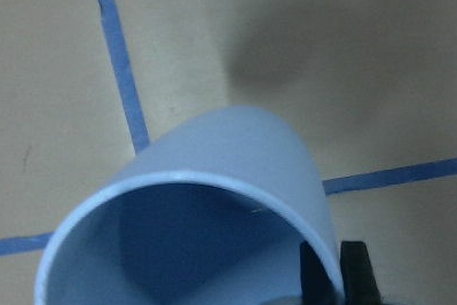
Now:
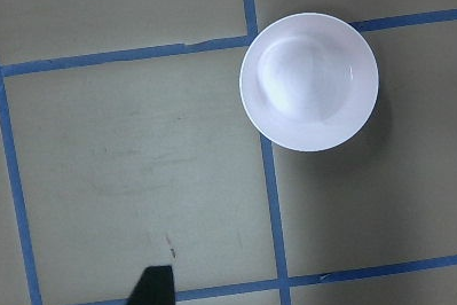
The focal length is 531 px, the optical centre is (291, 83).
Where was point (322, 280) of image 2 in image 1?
out of view
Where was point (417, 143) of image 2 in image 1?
out of view
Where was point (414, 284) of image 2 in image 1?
out of view
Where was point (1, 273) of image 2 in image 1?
out of view
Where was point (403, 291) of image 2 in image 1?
out of view
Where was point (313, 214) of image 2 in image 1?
out of view
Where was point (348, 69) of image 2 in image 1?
out of view
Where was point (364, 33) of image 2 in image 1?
out of view
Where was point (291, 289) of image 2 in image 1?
out of view
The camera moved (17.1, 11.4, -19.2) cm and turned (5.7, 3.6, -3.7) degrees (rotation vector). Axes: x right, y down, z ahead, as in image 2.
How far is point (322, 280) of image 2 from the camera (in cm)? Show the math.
In image 1: out of view, so can't triangulate
Estimated depth: about 51.8 cm
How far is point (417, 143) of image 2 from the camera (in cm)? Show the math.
In image 1: out of view, so can't triangulate
Estimated depth: about 50.6 cm
